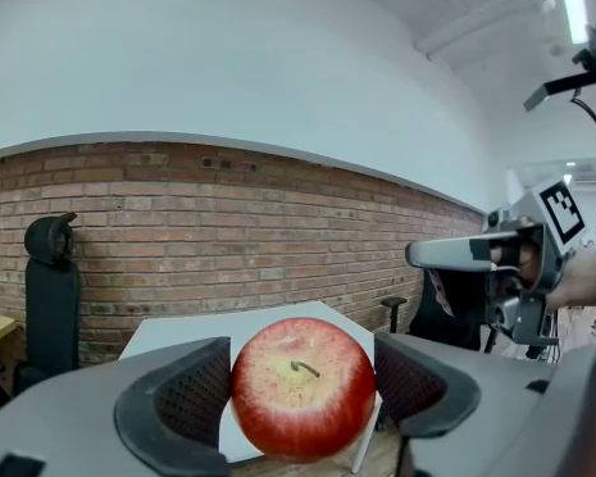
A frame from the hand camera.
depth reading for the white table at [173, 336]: 20.9 inches
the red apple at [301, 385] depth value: 2.5 inches
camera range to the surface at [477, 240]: 5.1 inches
